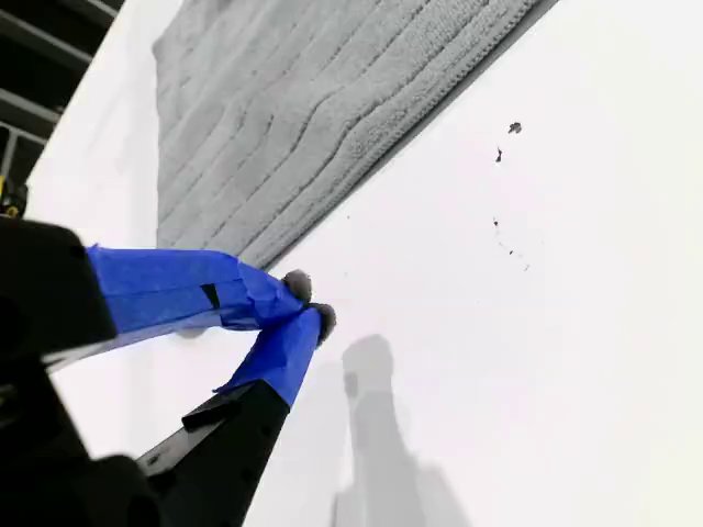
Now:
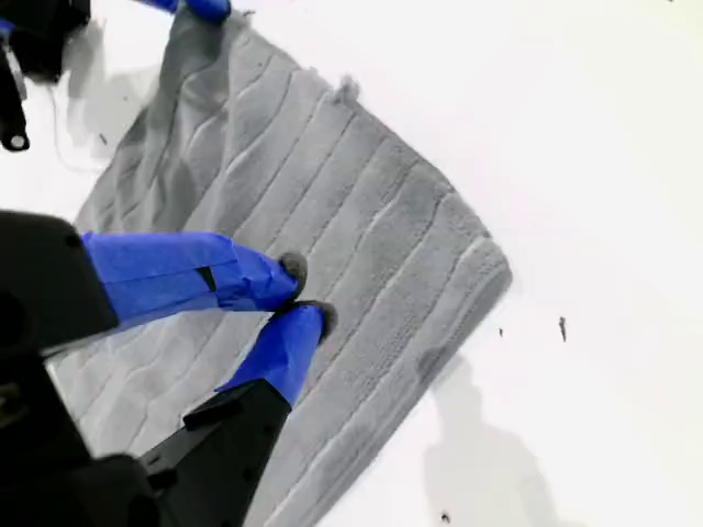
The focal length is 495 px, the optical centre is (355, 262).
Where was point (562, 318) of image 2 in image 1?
out of view
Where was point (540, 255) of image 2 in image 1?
out of view
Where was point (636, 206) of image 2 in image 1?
out of view
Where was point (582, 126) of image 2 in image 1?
out of view
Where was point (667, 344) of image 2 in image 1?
out of view
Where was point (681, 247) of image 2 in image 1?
out of view
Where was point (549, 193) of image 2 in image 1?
out of view
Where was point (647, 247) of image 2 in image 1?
out of view
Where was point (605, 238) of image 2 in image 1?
out of view
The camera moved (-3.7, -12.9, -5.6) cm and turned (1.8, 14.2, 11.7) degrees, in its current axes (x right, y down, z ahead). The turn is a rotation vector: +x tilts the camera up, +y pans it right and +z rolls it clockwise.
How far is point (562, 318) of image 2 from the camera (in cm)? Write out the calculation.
Same point in image 1: out of view, so can't triangulate
Estimated depth ≈ 17.8 cm
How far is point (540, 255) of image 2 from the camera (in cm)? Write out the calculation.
Same point in image 1: out of view, so can't triangulate
Estimated depth ≈ 18.4 cm
